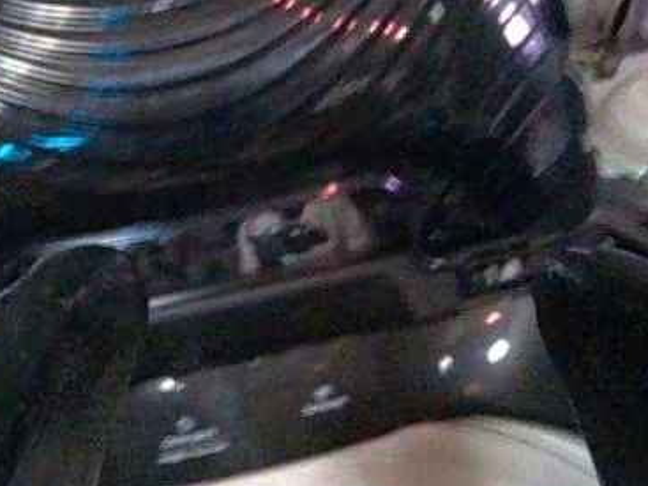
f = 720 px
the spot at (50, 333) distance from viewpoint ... 7.2 cm
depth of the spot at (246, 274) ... 43.0 cm
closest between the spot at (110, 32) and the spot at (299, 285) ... the spot at (110, 32)
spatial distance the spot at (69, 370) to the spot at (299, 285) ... 35.8 cm
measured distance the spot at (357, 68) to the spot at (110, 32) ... 13.6 cm
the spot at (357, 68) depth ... 39.6 cm
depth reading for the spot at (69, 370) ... 7.5 cm
